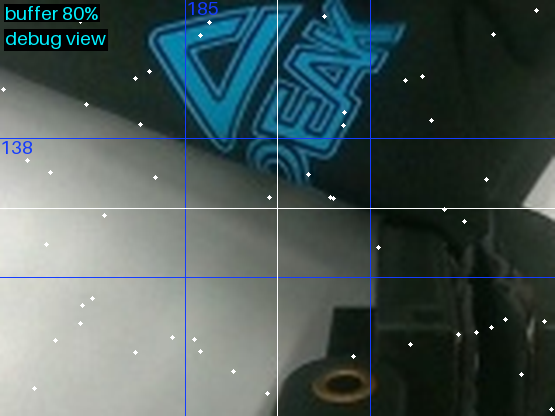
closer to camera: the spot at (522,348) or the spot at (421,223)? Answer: spot at (522,348)
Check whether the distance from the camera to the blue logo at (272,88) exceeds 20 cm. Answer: No
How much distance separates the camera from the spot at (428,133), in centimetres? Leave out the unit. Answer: 9.9
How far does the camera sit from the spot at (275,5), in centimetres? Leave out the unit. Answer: 10.8
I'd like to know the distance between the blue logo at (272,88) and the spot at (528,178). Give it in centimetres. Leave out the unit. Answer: 3.7
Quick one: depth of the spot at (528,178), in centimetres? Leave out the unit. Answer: 10.2
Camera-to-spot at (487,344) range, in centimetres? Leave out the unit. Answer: 8.6
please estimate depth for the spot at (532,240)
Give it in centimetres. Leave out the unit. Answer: 9.0
